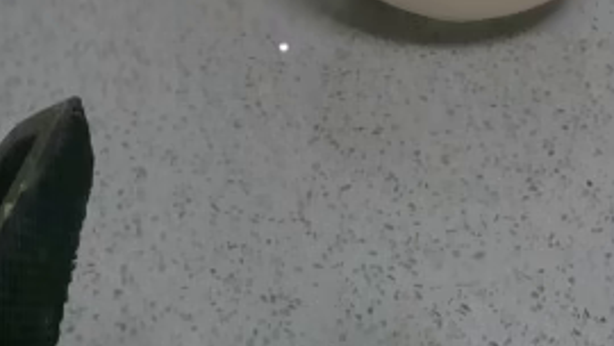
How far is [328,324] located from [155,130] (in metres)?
0.143

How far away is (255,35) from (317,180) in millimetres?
119

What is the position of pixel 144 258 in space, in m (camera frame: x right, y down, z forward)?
(-0.071, 0.037, 0.321)

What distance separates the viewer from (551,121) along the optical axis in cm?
36.3

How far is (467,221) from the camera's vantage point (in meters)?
0.325

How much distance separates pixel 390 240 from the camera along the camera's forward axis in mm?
321

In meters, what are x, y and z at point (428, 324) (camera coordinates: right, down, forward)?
(0.048, 0.059, 0.292)

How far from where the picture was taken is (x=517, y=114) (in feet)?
1.208

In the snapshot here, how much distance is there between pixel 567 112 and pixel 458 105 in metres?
0.054

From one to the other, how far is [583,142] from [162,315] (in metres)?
0.211

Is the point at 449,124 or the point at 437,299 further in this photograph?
the point at 449,124

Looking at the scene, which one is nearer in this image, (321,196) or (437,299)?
(437,299)

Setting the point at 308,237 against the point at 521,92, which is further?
the point at 521,92

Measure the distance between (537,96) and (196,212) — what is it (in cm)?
18.3

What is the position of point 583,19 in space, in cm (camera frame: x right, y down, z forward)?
(15.8, -8.8, 41.7)

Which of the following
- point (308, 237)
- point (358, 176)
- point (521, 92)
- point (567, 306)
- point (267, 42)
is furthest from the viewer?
point (267, 42)

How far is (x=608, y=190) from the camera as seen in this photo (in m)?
0.333

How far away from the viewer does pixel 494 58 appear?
39.8 centimetres

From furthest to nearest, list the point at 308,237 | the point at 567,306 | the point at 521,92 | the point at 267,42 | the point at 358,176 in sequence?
the point at 267,42 > the point at 521,92 > the point at 358,176 > the point at 308,237 > the point at 567,306

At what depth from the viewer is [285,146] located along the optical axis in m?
0.362

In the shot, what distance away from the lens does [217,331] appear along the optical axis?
0.296 m

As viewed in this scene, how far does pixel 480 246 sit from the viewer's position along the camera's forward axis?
31.5 cm

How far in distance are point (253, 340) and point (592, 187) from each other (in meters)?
0.167
